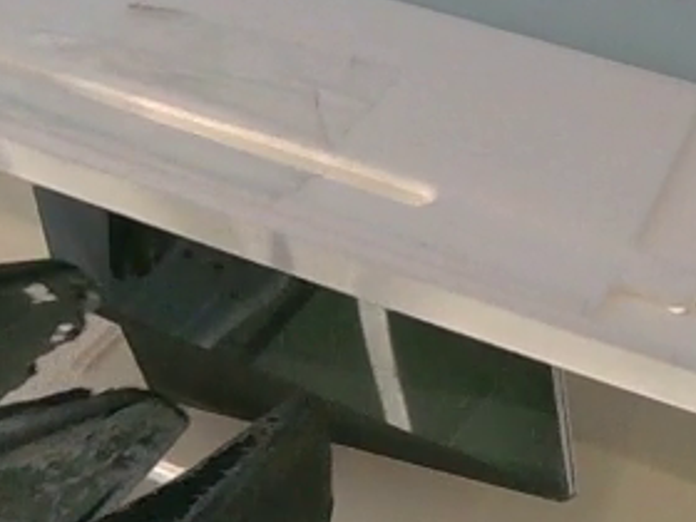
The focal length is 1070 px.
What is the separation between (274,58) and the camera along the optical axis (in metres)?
0.15

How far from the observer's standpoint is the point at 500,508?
195mm

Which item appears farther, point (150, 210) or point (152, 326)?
point (152, 326)

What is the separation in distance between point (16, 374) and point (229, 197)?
77 millimetres

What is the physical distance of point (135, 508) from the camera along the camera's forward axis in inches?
4.15

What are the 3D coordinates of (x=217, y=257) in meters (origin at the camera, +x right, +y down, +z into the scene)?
(-0.020, -0.001, 0.182)

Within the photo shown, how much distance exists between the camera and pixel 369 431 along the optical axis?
0.606 ft

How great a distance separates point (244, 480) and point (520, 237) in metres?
0.04

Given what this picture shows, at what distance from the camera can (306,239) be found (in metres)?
0.12

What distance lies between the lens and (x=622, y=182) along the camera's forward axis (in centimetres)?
13.2

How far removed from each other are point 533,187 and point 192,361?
0.285 ft

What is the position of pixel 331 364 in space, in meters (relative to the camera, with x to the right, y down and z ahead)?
(-0.002, 0.017, 0.179)

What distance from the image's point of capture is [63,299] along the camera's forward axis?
0.619ft

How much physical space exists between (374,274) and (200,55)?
0.05 m

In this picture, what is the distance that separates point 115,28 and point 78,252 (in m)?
0.05

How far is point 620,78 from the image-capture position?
6.02 inches

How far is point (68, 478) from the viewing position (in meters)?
0.15

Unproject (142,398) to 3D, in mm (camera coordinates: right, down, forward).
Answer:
(-29, 20, 163)

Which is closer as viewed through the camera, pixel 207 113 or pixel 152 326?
pixel 207 113
